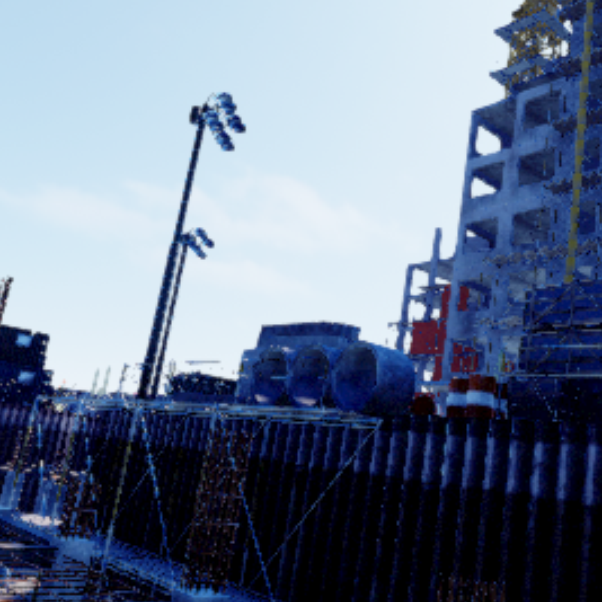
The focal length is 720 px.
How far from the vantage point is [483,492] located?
12304 mm

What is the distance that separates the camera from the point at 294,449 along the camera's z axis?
17035 millimetres

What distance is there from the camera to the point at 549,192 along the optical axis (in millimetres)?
42471

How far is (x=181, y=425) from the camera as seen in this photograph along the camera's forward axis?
2154 centimetres

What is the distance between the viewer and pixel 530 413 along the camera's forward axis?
12.8 meters

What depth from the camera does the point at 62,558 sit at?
47.6 feet

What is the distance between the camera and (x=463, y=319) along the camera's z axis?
45610mm

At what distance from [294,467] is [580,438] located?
7571 mm

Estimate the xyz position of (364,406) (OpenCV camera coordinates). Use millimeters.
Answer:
(1498, 2362, 16107)

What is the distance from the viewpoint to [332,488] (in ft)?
51.4

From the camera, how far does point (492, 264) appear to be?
44.7 metres

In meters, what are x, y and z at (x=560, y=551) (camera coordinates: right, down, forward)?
(4.06, 3.89, 10.80)

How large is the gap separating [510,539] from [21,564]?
27.4ft

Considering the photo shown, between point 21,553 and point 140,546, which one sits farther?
point 140,546

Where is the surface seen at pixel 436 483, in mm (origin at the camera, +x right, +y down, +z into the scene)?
(2594, 3418, 13333)

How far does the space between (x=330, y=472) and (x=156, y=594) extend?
7.50 meters

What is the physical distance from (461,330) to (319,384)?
2816 cm

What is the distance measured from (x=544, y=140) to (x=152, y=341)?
29414mm

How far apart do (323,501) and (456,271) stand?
33648 mm
